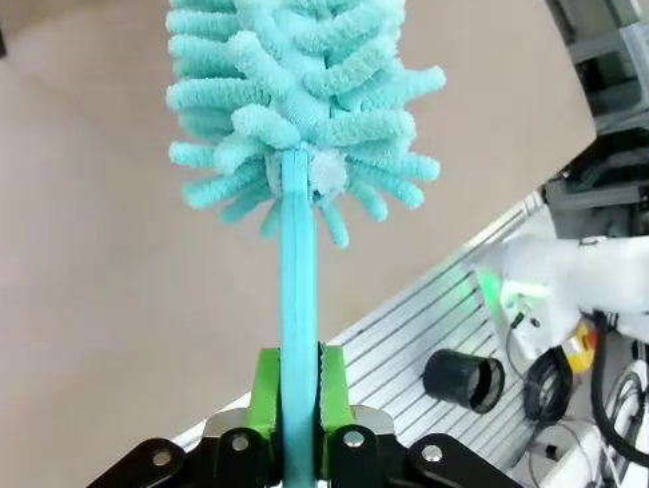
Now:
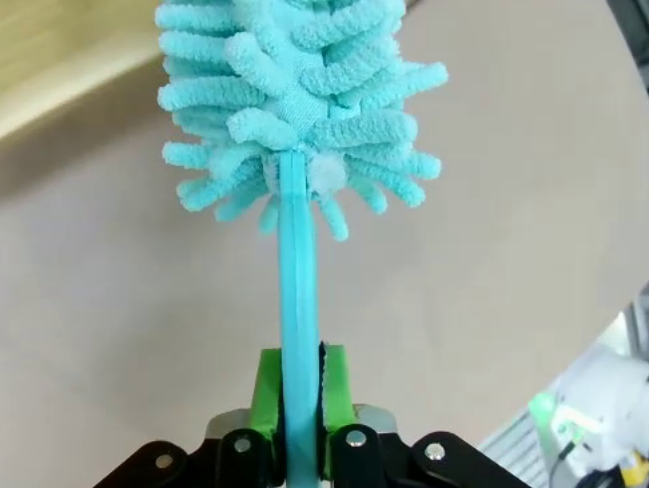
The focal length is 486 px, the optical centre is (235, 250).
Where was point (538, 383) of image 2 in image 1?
[490, 215]
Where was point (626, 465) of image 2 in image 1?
[572, 351]
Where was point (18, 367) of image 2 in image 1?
[86, 132]
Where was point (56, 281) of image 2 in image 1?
[129, 66]
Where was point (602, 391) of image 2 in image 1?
[541, 262]
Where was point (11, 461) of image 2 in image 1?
[64, 224]
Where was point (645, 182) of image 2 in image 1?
[558, 88]
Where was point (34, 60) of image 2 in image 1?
out of view
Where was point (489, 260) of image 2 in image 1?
[441, 107]
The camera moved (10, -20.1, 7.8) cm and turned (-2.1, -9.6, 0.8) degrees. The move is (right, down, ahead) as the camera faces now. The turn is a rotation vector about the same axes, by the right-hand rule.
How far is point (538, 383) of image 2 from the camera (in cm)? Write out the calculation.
In image 1: (490, 215)
Lens distortion: too large to triangulate
Estimated depth ≈ 40.9 cm
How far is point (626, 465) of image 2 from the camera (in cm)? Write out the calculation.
In image 1: (572, 351)
Lens distortion: too large to triangulate
Estimated depth ≈ 55.0 cm
